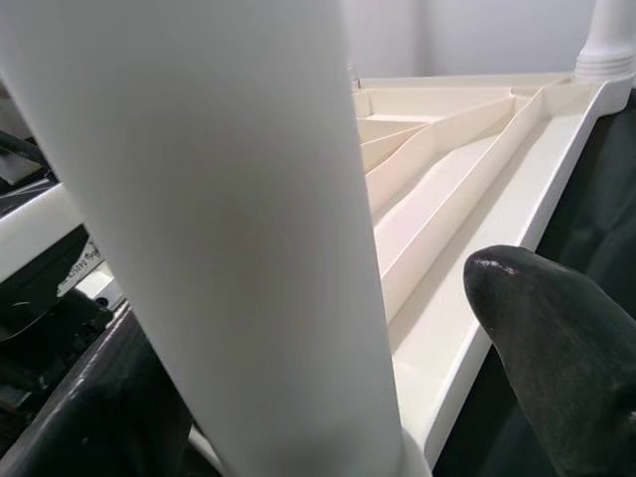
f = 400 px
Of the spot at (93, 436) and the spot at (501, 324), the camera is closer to the spot at (93, 436).
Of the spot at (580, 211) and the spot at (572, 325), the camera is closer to the spot at (572, 325).
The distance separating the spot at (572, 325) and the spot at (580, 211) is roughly 11 inches.
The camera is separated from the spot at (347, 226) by 2 inches.
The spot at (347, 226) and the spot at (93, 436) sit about 2 inches from each other.
